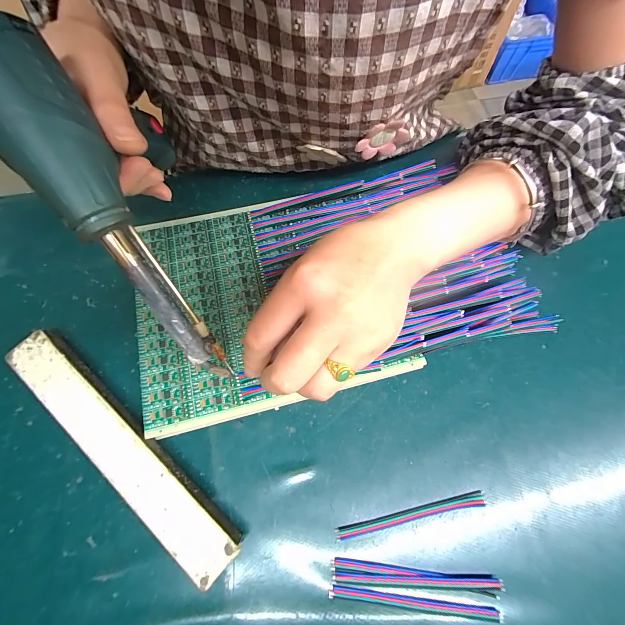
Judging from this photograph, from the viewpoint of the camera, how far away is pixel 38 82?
0.412 feet

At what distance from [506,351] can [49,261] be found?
37.6 centimetres

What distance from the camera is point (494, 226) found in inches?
8.47

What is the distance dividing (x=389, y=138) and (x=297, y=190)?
0.315 feet

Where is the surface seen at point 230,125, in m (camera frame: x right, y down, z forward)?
(-0.060, -0.136, 0.219)

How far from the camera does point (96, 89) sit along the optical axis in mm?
151

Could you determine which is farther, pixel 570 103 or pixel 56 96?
pixel 570 103

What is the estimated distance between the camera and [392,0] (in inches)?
5.55

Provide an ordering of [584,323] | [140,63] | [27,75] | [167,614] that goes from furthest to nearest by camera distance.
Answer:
[584,323] → [140,63] → [167,614] → [27,75]

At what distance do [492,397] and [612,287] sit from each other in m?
0.143

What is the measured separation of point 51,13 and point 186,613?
0.387 metres

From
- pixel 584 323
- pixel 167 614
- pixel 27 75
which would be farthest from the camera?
pixel 584 323

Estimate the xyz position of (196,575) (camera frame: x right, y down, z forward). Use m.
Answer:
(-0.064, 0.145, 0.166)

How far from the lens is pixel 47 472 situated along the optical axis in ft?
0.650

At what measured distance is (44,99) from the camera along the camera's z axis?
127mm

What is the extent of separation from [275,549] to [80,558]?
11.8cm

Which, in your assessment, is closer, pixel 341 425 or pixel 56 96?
pixel 56 96

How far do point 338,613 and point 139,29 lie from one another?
350 millimetres

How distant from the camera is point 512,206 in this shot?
210 mm

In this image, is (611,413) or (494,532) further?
(611,413)

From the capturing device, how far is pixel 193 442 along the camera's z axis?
20.7 cm

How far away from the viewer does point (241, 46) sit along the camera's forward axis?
0.538ft

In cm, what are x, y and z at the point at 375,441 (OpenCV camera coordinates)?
(4.3, 8.9, 20.8)
